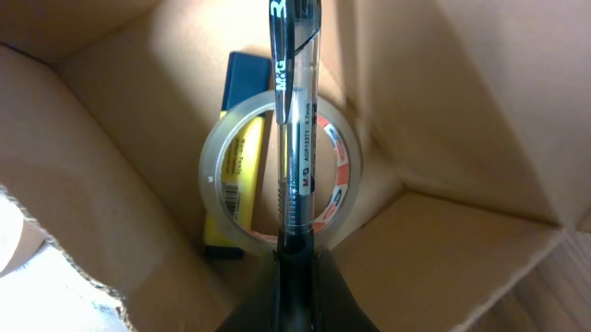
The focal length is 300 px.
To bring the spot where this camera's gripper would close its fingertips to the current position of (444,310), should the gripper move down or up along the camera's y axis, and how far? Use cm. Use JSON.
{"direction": "down", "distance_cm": 2.0}

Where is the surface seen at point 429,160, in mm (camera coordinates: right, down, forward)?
(74, -3, 161)

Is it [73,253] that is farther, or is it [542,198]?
[542,198]

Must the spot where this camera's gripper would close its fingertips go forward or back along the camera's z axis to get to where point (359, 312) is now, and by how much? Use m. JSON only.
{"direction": "back", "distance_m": 0.037}

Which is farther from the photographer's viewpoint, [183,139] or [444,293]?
[183,139]

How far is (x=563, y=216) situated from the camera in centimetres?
10.9

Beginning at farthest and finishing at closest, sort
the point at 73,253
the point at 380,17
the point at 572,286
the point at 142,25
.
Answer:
the point at 572,286 → the point at 142,25 → the point at 380,17 → the point at 73,253

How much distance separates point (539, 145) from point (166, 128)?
0.574 feet

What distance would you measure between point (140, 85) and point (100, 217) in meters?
0.09

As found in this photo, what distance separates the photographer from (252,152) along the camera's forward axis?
17.0cm

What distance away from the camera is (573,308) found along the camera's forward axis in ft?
0.80

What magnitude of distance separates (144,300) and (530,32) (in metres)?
0.15

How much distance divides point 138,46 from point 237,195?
0.10 metres

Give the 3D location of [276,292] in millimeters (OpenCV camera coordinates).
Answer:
(-4, 30, 69)

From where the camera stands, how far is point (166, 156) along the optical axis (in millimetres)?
174

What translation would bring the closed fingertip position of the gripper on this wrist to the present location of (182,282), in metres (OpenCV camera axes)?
(-0.048, 0.016, 0.034)

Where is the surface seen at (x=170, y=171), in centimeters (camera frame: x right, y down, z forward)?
(-7.2, 0.4, 17.5)

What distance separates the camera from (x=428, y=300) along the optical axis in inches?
4.72

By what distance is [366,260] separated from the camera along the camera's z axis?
0.17 m

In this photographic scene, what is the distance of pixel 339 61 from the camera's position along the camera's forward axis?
176mm

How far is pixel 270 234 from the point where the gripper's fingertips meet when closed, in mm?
94

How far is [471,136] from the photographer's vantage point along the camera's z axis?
0.409 ft

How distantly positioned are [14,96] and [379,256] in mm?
174

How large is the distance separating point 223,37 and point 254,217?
0.360 ft

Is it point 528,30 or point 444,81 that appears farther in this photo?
point 444,81

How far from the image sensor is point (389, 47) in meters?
0.13

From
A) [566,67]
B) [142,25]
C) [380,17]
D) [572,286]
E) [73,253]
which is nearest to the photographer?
[73,253]
